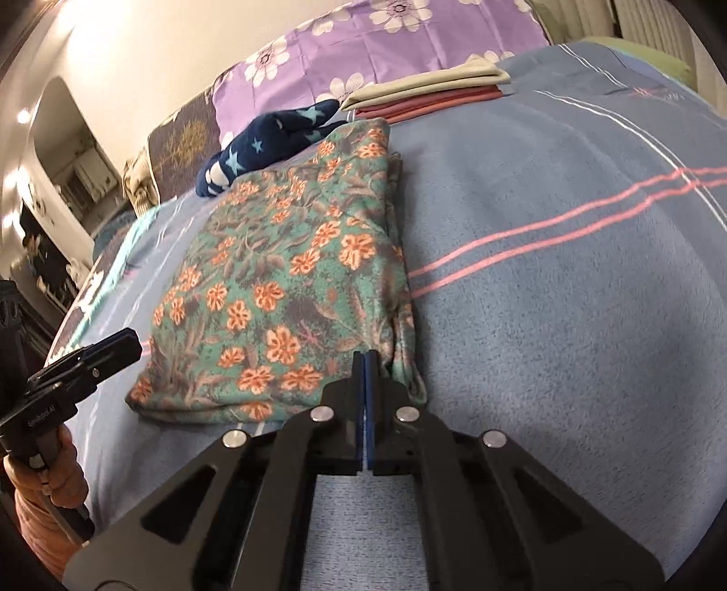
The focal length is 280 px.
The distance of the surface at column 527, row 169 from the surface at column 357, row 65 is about 100.0 cm.
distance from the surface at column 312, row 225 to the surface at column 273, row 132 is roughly 32.6 cm
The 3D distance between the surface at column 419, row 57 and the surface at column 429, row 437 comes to 113.1 cm.
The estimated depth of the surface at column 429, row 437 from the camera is 6.8 cm.
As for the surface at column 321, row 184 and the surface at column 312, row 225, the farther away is the surface at column 321, row 184.
